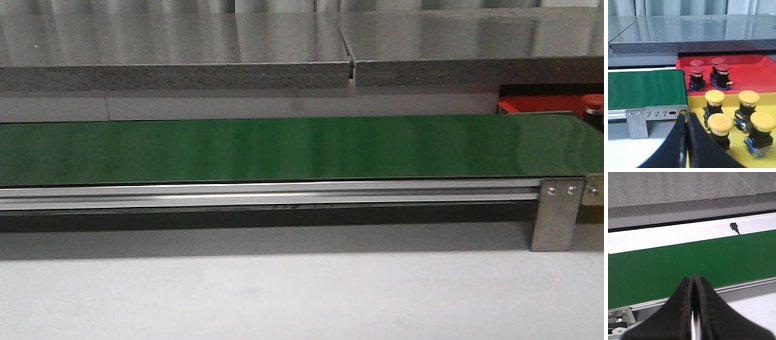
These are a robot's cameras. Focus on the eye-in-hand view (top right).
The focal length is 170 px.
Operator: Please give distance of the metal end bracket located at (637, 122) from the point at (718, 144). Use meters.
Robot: 0.146
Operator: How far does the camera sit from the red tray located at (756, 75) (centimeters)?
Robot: 56.1
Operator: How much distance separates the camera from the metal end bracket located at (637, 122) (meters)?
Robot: 0.310
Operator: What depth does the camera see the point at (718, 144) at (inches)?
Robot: 10.6
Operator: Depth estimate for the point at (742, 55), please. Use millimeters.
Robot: 619
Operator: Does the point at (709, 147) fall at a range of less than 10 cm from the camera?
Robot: yes
